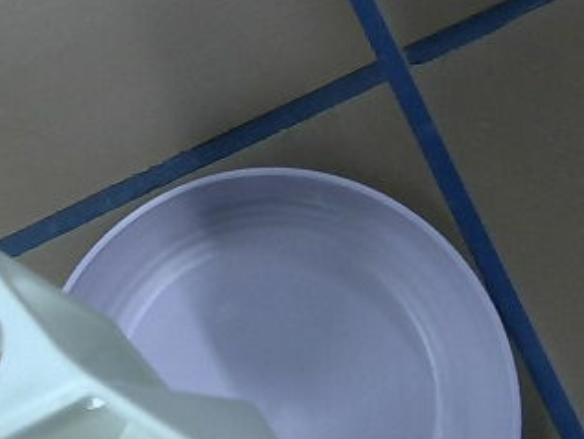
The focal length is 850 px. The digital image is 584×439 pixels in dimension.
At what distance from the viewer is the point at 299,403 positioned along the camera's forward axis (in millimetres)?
366

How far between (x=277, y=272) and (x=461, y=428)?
0.333 feet

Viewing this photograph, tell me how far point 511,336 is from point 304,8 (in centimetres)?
17.0

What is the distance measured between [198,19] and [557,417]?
0.768 feet

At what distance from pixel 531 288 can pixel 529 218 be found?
0.099 ft

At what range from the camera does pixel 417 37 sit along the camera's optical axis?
37.9 centimetres

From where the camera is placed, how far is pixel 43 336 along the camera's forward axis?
0.533ft

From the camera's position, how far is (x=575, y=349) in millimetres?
367

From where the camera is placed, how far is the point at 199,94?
1.249 ft

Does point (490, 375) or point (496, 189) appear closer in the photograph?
point (490, 375)

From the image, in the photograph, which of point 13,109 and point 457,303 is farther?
point 13,109

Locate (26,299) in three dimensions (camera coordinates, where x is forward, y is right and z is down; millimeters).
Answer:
(176, -55, 17)

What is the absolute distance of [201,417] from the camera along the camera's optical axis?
6.69 inches

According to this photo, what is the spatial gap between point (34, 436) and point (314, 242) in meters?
0.22

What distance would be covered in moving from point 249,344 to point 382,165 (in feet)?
0.32

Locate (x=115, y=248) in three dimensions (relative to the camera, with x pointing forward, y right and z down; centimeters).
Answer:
(36.0, -7.5, 1.2)

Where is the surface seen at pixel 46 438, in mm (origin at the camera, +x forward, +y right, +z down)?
(158, -46, 41)

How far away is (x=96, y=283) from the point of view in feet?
1.18

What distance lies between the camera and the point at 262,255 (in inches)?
14.56

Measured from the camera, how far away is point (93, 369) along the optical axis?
0.519 feet

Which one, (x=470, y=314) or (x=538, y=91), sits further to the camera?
(x=538, y=91)
